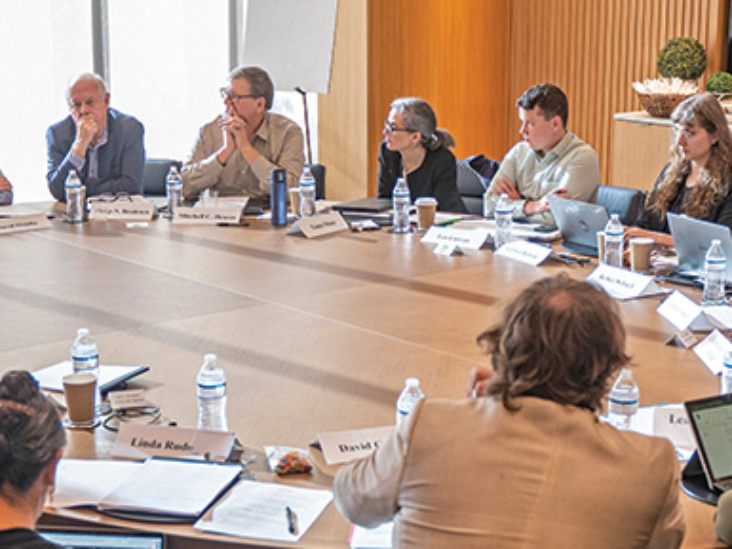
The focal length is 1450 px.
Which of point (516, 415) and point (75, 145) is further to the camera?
point (75, 145)

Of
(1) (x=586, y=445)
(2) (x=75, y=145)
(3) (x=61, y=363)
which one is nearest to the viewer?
(1) (x=586, y=445)

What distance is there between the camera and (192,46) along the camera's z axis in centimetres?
1002

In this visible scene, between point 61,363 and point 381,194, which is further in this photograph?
point 381,194

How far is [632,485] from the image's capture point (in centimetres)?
251

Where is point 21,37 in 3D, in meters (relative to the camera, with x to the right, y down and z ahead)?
(-2.11, -1.45, 9.09)

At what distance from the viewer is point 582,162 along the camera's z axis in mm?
6475

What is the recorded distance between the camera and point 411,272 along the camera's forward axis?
570 cm

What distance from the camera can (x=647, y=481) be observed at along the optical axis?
2.53 metres

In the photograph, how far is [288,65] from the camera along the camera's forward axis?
9107 mm

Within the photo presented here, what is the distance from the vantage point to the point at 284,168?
7.09 meters

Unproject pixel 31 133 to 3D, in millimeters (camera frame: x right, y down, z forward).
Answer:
(-2097, -872, 9228)

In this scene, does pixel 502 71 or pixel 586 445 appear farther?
pixel 502 71

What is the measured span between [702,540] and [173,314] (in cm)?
245

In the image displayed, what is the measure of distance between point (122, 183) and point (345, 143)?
9.36ft

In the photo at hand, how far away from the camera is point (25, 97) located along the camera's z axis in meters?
9.16

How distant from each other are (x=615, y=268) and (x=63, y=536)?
2917mm

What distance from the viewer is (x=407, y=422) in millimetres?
2557

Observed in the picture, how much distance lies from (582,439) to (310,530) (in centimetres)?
79

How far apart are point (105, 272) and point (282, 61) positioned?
3738 millimetres

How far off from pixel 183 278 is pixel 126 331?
85 cm

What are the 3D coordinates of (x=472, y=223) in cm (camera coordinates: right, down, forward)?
(47, -22, 647)

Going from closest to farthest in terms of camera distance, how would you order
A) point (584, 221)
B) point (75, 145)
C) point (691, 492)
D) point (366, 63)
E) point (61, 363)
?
point (691, 492)
point (61, 363)
point (584, 221)
point (75, 145)
point (366, 63)
